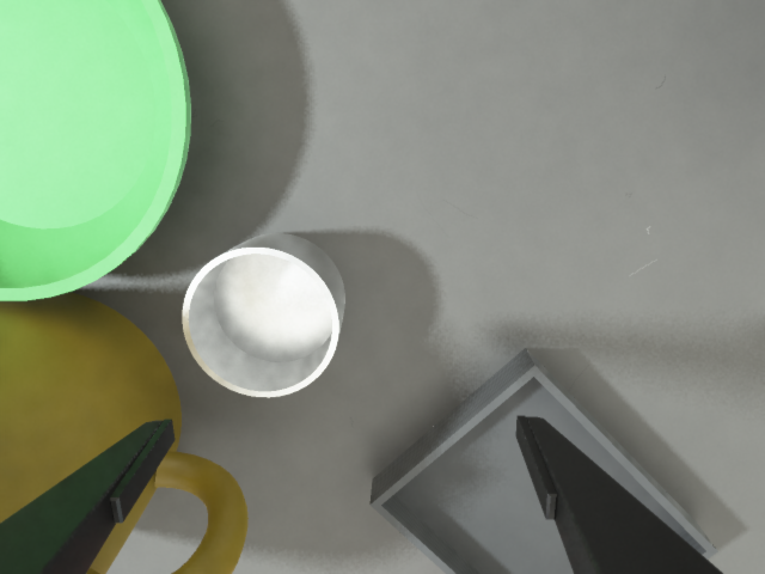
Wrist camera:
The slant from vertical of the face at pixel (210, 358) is 2°.
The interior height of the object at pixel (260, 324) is 1.9 cm.
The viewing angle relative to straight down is 15°.
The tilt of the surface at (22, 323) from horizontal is 88°.
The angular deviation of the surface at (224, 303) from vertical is 90°.
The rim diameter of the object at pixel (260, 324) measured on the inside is 3.7 cm.
